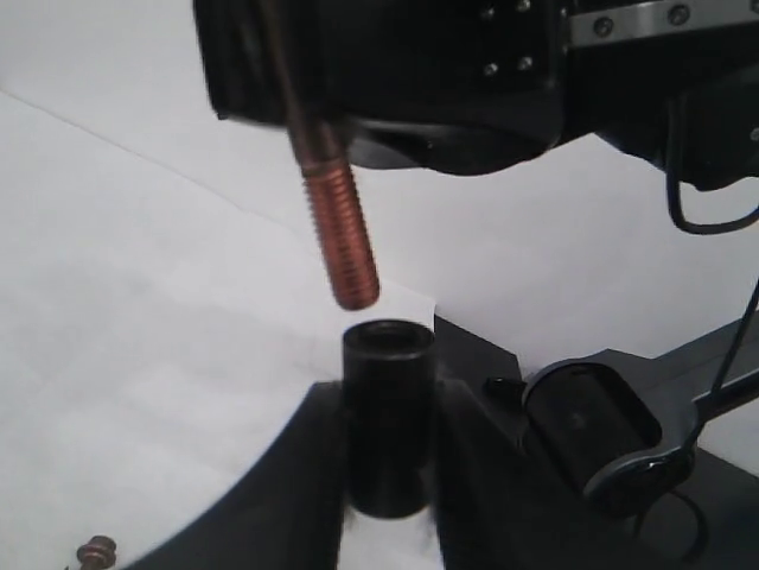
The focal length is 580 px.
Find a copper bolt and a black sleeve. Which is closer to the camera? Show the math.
Copper bolt: at (339, 226), depth ≈ 13.0 cm
Black sleeve: at (388, 415), depth ≈ 10.3 cm
Compare the depths: 10.3 < 13.0
Closer: black sleeve
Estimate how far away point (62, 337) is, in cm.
40.1
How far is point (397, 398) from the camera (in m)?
0.102
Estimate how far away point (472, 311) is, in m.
0.677
